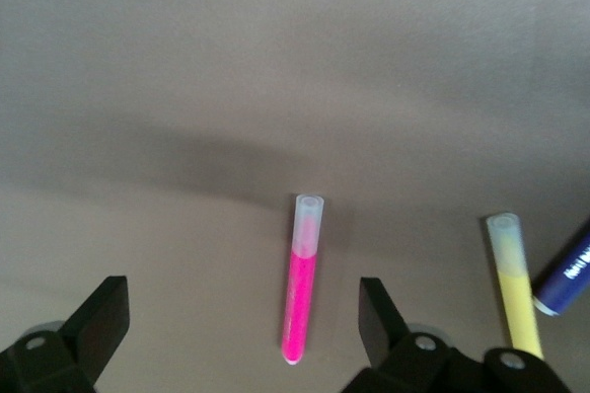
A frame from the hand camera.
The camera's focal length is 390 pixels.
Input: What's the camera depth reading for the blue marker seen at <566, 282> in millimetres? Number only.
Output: 208
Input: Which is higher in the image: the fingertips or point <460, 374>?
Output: The fingertips
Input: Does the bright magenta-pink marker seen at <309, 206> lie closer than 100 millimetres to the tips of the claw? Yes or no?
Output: Yes
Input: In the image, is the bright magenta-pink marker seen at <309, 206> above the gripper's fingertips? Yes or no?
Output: Yes
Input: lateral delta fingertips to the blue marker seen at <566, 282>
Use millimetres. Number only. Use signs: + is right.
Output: 169
